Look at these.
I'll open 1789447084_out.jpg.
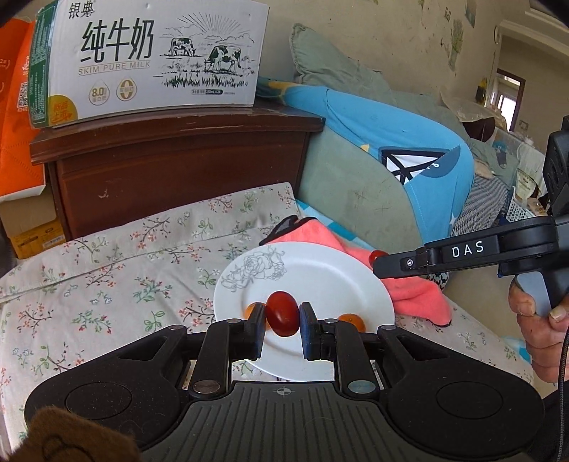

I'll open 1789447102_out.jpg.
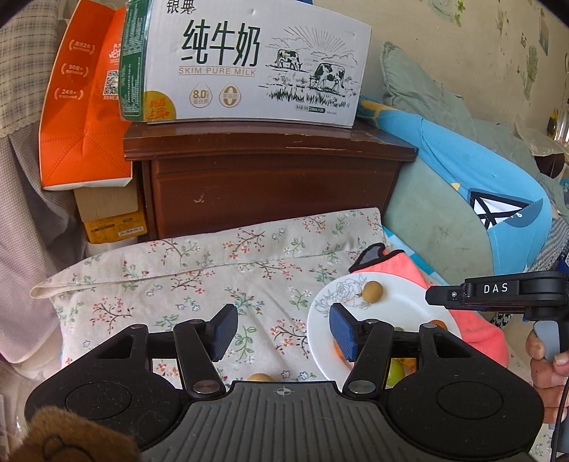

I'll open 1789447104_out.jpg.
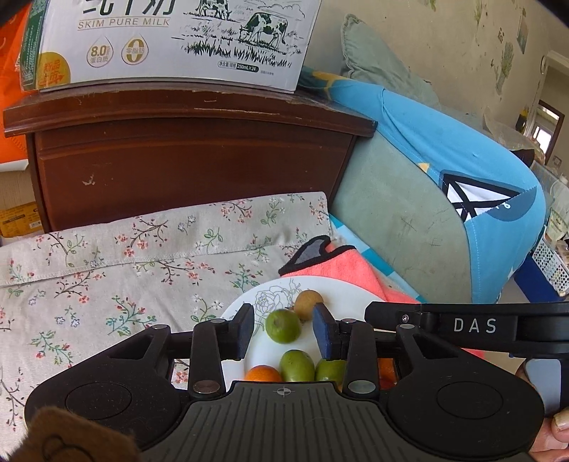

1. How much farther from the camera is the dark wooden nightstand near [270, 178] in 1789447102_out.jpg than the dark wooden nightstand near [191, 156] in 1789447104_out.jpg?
9.8 centimeters
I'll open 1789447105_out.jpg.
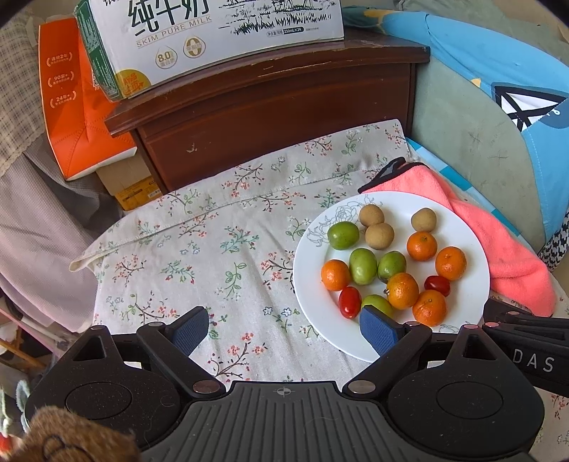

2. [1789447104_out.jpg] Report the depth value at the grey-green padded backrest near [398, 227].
approximately 37.4 centimeters
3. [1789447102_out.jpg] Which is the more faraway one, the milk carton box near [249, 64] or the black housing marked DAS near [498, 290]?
the milk carton box
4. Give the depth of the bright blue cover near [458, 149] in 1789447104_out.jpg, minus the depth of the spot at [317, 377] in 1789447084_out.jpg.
6.1 centimeters
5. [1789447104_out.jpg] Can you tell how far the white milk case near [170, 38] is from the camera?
approximately 20.4 centimeters
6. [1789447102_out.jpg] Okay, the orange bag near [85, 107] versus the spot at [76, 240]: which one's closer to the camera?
the orange bag near [85, 107]
